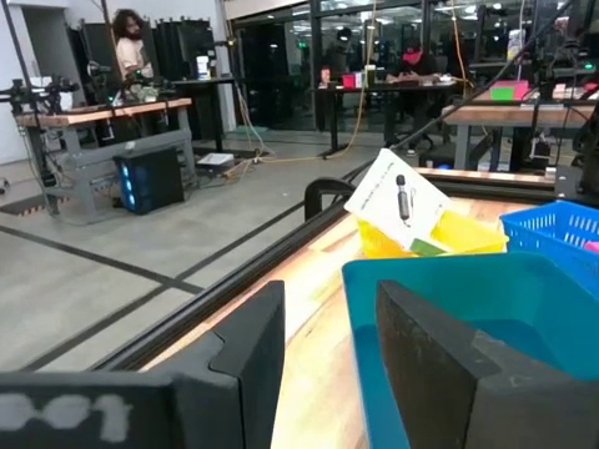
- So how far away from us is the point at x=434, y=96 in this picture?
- 338cm
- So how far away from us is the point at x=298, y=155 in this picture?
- 464cm
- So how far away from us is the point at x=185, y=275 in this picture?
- 222cm
